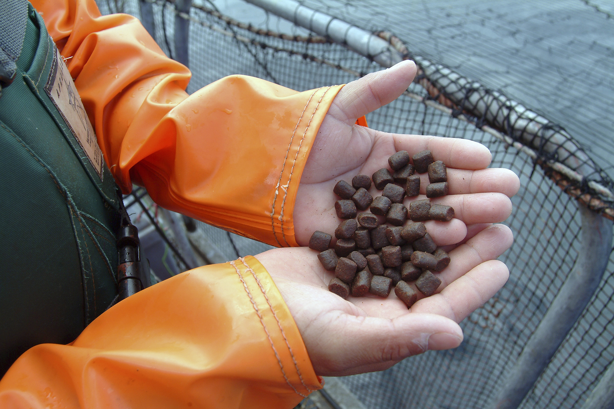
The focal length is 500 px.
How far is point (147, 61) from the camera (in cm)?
48.3
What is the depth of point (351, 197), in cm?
51.8
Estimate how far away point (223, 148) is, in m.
0.453
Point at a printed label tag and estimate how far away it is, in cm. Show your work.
Pixel: (73, 111)
Endpoints: (53, 47), (101, 180)
Span in the image = sqrt((101 - 53)^2 + (180 - 47)^2) = 141 px
Physical span ≈ 11.0 cm
Depth = focal length * physical span / span in the image = 500 * 11.0 / 141 = 39.0 cm
